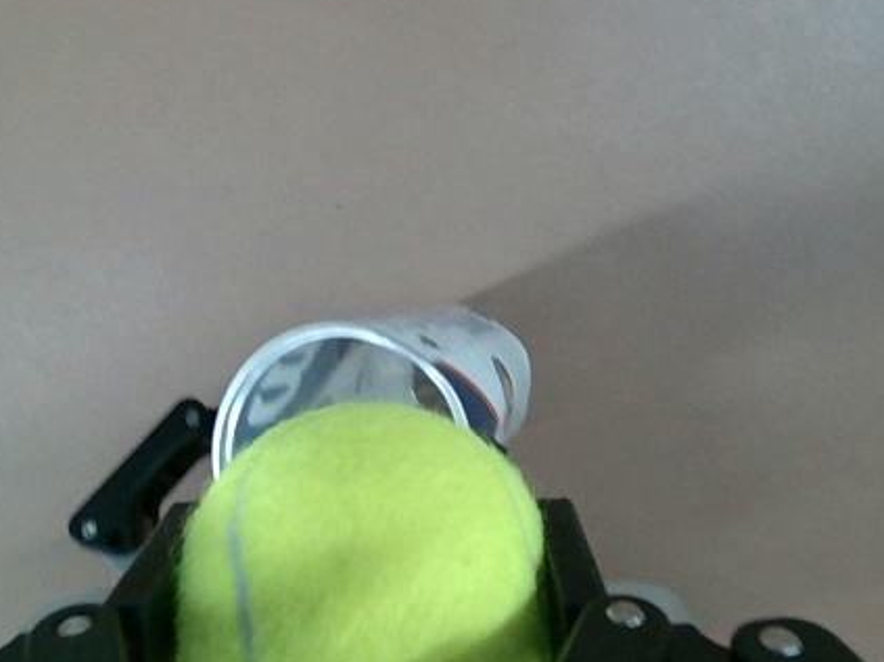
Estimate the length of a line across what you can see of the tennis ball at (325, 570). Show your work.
Actual span ≈ 5.9 cm
Endpoints: (178, 570), (542, 570)
Apparent span = 542 - 178 = 364 px
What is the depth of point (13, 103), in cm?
45.3
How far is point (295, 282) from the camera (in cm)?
43.6
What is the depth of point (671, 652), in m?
0.107
